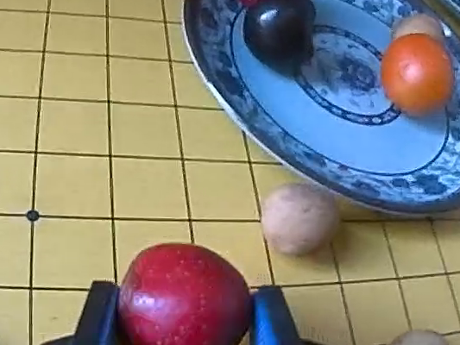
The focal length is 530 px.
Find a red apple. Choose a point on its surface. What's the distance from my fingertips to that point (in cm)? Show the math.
Where the fingertips would meet: at (179, 299), depth ≈ 13.1 cm
Red apple: at (181, 304), depth ≈ 10.5 cm
Forward = object depth - fingertip depth = 10.5 - 13.1 = -2.6 cm
Right of the fingertips ≈ 0.0 cm
Down from the fingertips ≈ -0.6 cm
Total distance = √(forward² + right² + down²) = √((-2.6)² + 0.0² + (-0.6)²) = 2.7 cm
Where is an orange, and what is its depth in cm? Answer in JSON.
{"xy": [416, 66], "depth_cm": 18.7}
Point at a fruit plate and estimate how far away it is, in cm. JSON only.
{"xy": [330, 121], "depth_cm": 19.4}
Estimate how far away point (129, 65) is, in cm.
19.2
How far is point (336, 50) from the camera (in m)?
0.220
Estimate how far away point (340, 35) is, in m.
0.227
